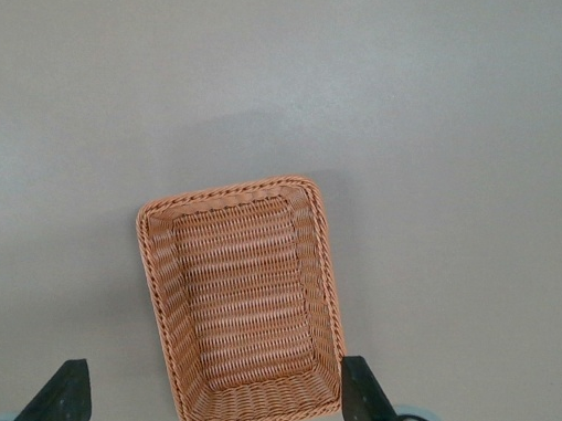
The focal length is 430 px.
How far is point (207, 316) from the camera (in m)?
0.64
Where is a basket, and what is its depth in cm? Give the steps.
Position in the image: (235, 256)
Endpoints: (157, 322), (335, 289)
Apparent span = √((335 - 157)² + (322 - 289)²) = 181 px
Physical span ≈ 24.3 cm
Distance = focal length × physical span / apparent span = 430 × 24.3 / 181 = 57.7 cm
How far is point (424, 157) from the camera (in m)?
0.60
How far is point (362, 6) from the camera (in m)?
0.57
